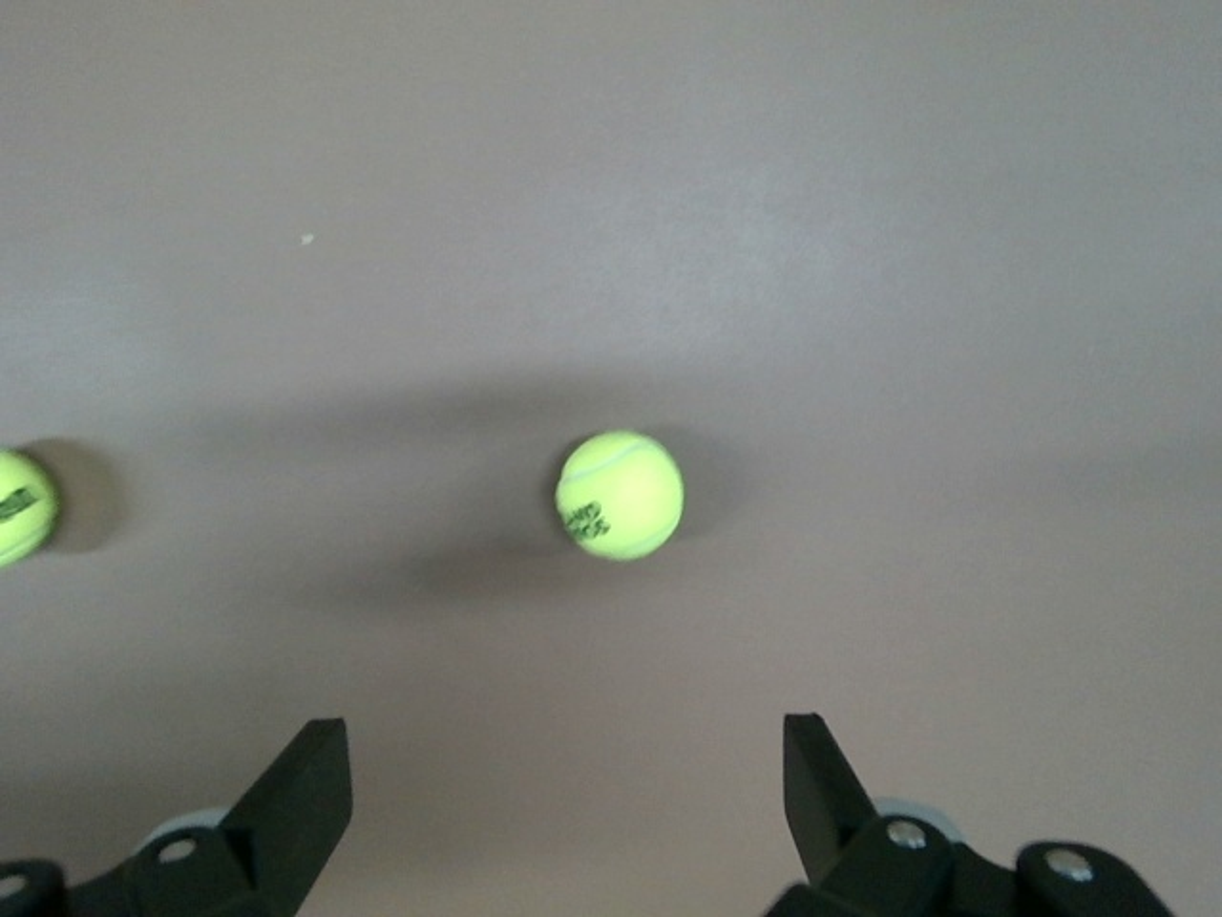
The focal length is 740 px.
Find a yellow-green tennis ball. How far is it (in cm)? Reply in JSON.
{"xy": [27, 491], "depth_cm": 39.6}
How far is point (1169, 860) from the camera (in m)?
0.49
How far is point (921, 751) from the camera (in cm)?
46.9
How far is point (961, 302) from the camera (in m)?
0.42
